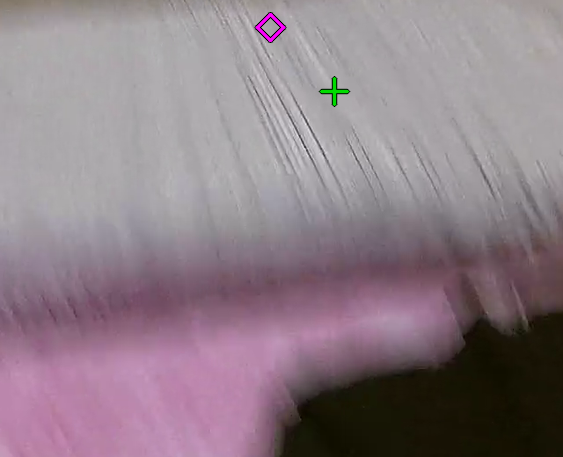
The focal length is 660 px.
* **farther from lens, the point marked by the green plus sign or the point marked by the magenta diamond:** point marked by the magenta diamond
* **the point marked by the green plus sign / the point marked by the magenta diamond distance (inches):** 8
